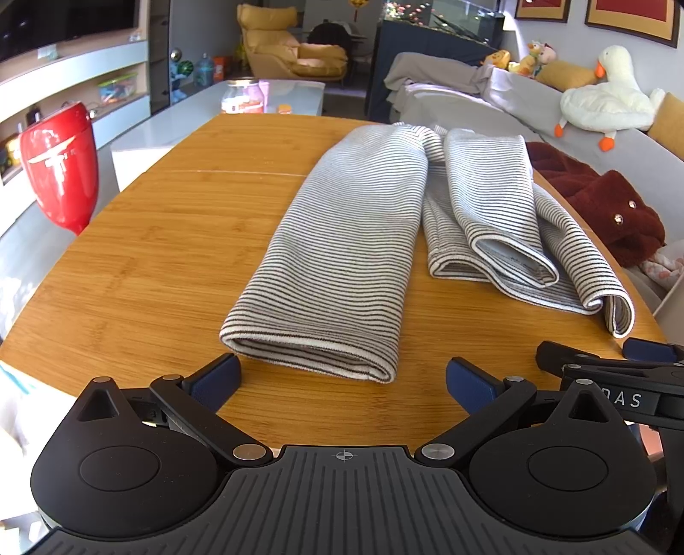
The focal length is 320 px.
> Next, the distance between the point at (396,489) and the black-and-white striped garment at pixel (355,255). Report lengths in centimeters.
18.4 centimeters.
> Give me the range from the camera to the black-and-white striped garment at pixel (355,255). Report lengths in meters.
0.224 meters.
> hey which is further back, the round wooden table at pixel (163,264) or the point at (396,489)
The round wooden table at pixel (163,264).
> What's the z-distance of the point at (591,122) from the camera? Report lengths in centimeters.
85.3 centimeters.
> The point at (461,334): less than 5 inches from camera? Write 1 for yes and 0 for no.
0
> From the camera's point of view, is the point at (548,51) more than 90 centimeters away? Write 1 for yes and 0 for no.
1
